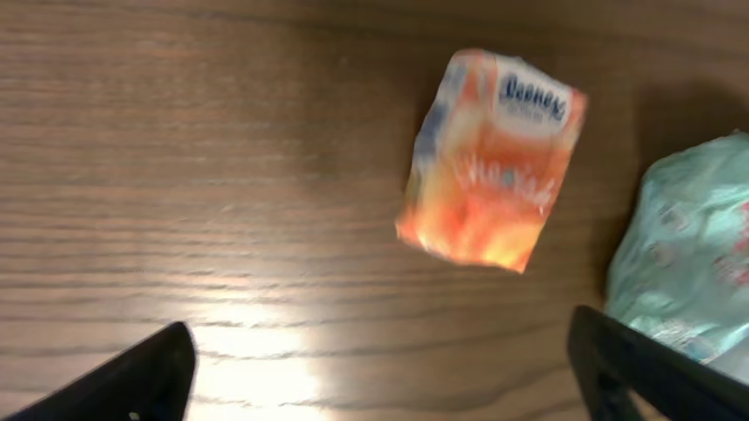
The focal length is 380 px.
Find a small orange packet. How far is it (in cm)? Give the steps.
Location: (492, 159)
Opposite edges: (449, 260), (528, 63)
Span in the image = √((528 - 449)² + (260 - 63)²) = 212 px
Actual span ≈ 7.8 cm
Depth = focal length × actual span / span in the image = 380 × 7.8 / 212 = 14.0 cm
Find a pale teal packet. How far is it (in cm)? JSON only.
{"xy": [686, 257], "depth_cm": 15.3}
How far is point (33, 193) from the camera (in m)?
0.156
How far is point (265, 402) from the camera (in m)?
0.183
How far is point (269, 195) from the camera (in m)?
0.166
